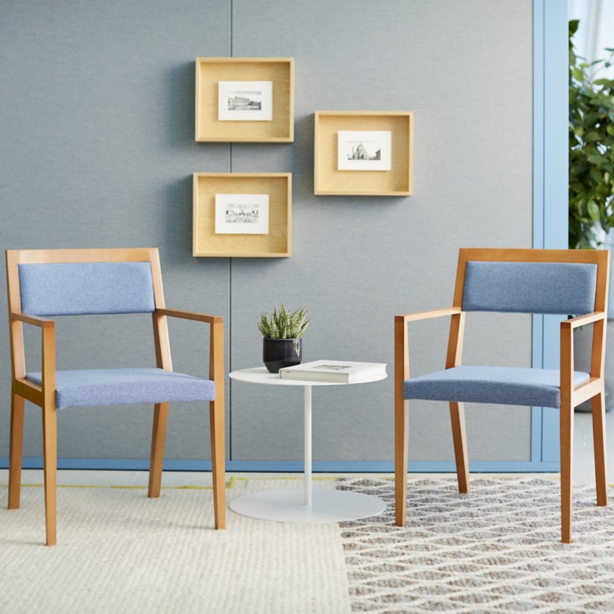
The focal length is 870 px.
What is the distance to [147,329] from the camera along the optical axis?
3377 millimetres

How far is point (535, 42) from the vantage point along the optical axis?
333cm

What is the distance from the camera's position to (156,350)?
3008 millimetres

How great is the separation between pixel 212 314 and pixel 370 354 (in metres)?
0.63

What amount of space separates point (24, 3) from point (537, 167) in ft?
6.78

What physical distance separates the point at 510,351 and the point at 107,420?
1589mm

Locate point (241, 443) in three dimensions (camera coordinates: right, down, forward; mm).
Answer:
(-253, 532, 3395)

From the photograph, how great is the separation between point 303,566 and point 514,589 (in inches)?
20.7

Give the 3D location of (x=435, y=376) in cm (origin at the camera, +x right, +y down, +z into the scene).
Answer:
(39, 21, 266)

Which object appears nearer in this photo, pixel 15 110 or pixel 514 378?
pixel 514 378

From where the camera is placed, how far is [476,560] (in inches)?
90.2

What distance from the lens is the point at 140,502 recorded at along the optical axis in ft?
9.58

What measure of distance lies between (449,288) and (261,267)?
0.73 m

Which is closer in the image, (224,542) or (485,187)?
(224,542)

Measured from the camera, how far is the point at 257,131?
3338mm

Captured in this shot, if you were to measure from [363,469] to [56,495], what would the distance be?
116 cm

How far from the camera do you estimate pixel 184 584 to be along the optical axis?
6.86 ft

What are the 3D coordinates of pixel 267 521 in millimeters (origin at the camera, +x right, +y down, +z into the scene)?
(-119, 652, 2650)

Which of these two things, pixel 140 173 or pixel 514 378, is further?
pixel 140 173

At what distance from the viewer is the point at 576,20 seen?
4680 mm

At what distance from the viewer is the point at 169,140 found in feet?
11.0
